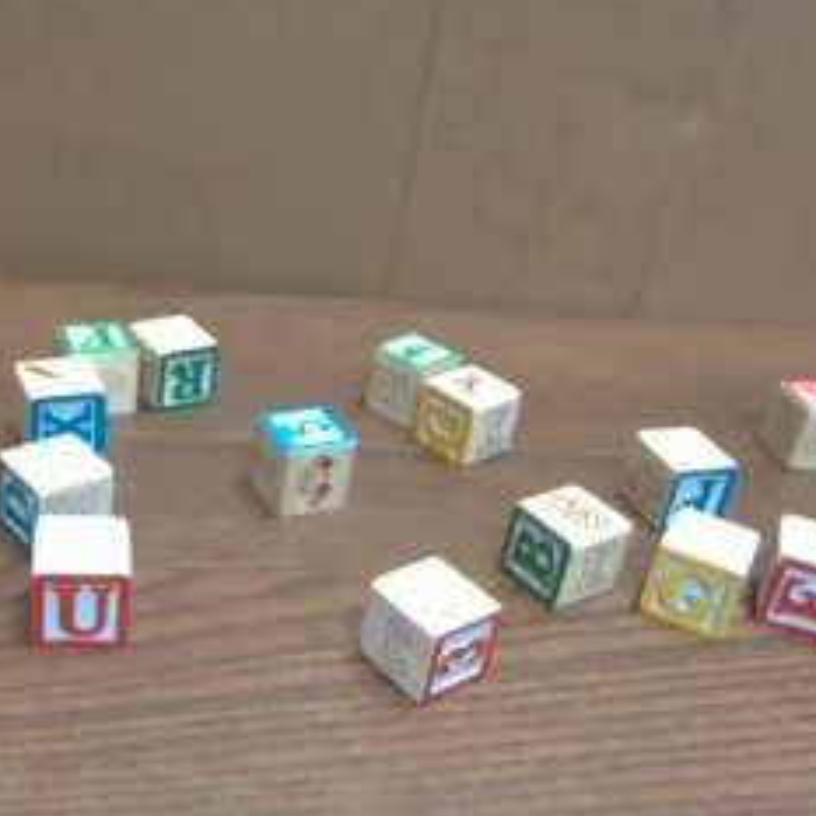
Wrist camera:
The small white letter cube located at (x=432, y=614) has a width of 5 cm.
